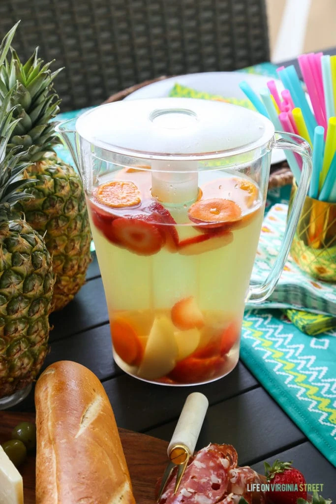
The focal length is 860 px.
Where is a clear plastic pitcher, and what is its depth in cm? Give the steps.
Location: (179, 227)
Edge pixels: (175, 98), (183, 384)
Span in pixels = sqrt((183 - 175)^2 + (384 - 98)^2) = 286 px
Physical span: about 23.9 cm
Distance from the camera = focal length * physical span / span in pixels = 860 * 23.9 / 286 = 71.9 cm
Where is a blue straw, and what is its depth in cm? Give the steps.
Location: (279, 128)
Edge pixels: (263, 89), (298, 182)
Span in pixels = sqrt((298 - 263)^2 + (182 - 89)^2) = 99 px
Physical span: about 9.7 cm
Distance from the camera = focal length * physical span / span in pixels = 860 * 9.7 / 99 = 84.3 cm
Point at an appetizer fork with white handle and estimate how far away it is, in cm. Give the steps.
Location: (185, 437)
Edge pixels: (158, 501), (200, 393)
Span in pixels = sqrt((200 - 158)^2 + (501 - 393)^2) = 116 px
Physical span: about 9.3 cm
Distance from the camera = focal length * physical span / span in pixels = 860 * 9.3 / 116 = 68.9 cm
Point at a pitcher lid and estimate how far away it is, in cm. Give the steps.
Location: (174, 128)
Edge pixels: (76, 125), (272, 129)
Span in pixels = sqrt((272 - 76)^2 + (129 - 125)^2) = 196 px
Physical span: about 15.9 cm
Distance from the camera = focal length * physical span / span in pixels = 860 * 15.9 / 196 = 69.8 cm
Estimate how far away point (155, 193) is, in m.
0.706
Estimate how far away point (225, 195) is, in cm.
71.0
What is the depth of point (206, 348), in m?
0.759
